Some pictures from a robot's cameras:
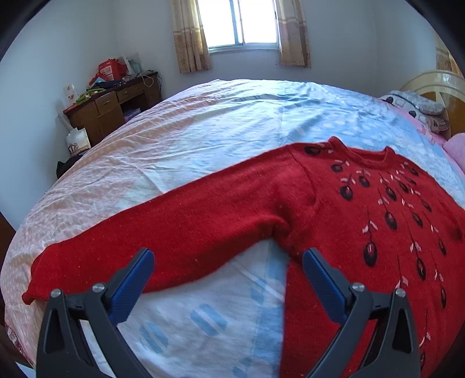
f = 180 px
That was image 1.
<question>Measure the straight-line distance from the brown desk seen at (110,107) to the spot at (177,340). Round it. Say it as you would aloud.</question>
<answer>one hundred eighty-six centimetres</answer>
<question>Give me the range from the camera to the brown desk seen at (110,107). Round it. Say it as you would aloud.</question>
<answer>one hundred twenty-six centimetres</answer>
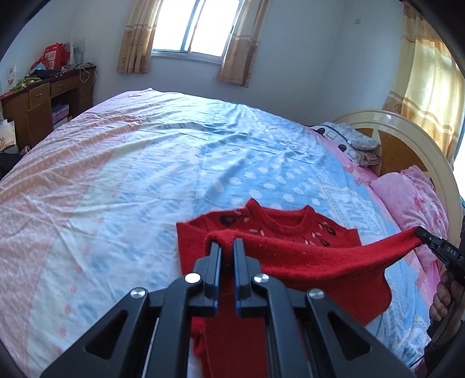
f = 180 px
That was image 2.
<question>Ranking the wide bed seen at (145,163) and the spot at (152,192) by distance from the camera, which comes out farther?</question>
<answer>the wide bed seen at (145,163)</answer>
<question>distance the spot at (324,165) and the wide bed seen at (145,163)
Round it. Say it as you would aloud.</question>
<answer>sixty-nine centimetres</answer>
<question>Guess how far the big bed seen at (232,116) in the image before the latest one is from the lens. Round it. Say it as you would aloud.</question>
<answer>forty-five centimetres</answer>
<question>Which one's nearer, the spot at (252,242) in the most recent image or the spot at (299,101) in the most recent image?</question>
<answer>the spot at (252,242) in the most recent image</answer>
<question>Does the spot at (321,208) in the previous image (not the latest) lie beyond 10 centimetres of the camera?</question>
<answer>yes</answer>
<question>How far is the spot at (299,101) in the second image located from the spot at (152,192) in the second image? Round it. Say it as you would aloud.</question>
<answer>two hundred twenty-two centimetres</answer>
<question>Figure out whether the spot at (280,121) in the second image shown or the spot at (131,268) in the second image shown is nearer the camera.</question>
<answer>the spot at (131,268) in the second image shown</answer>
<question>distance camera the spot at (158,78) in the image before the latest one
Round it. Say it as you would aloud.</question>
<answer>one hundred eighty-three centimetres</answer>
